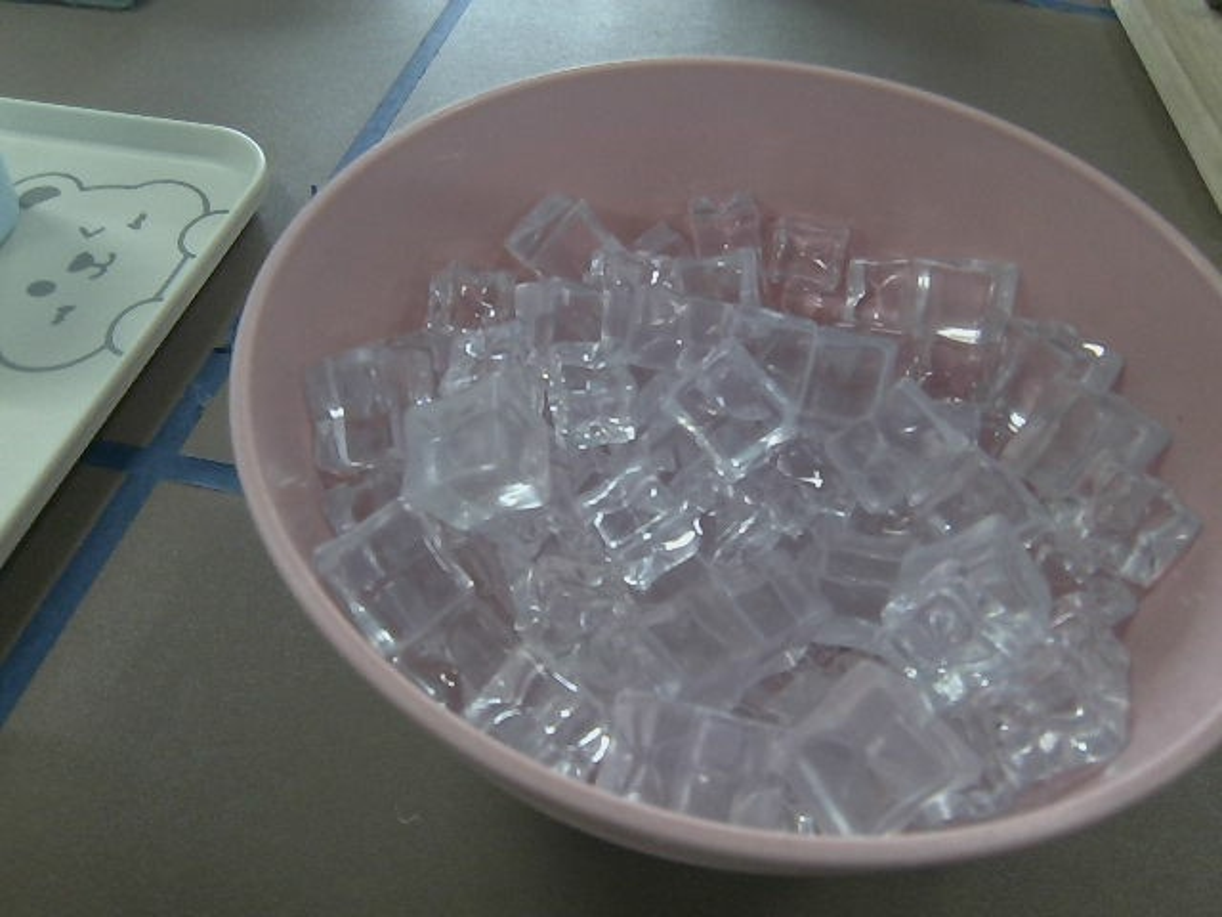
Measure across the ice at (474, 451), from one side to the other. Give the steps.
True size ≈ 2.7 cm
Edge pixels: (456, 394), (495, 514)
Apparent size = √((495 − 456)² + (514 − 394)²) = 126 px
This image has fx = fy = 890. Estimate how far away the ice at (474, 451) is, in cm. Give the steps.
Depth = focal length × true size / apparent size = 890 × 2.7 / 126 = 19.1 cm
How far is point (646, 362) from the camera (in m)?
0.220
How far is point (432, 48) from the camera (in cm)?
42.2
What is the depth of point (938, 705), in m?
0.157
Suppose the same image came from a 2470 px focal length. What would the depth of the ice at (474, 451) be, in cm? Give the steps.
Depth = focal length × true size / apparent size = 2470 × 2.7 / 126 = 52.9 cm
